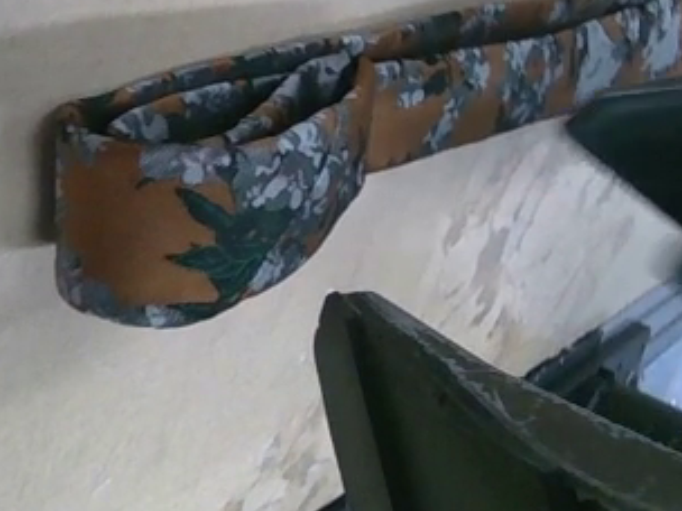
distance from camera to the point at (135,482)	259 mm
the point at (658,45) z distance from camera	445 mm
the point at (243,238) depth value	177 mm
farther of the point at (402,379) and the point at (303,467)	the point at (303,467)
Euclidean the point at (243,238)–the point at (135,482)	110 mm
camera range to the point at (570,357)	575 mm
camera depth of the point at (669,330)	726 mm
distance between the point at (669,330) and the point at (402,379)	630 mm
